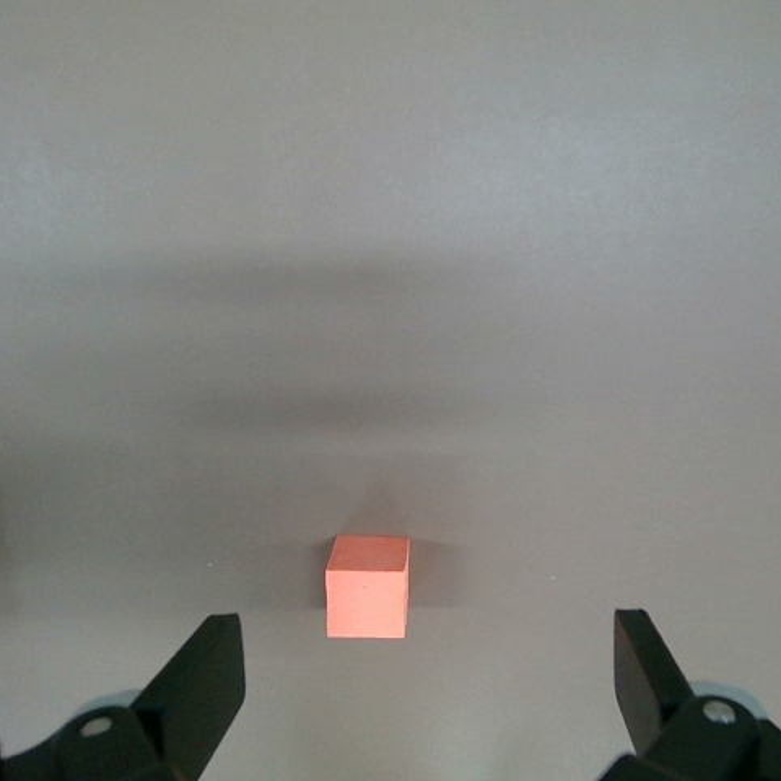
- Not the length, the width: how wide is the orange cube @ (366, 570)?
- 6 cm
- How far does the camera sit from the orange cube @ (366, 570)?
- 49 cm
